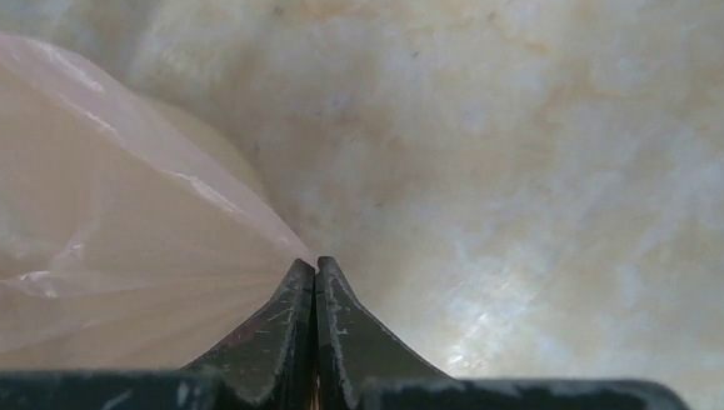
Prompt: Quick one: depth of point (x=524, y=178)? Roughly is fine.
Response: 0.32 m

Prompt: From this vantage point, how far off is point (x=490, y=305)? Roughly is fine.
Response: 0.33 m

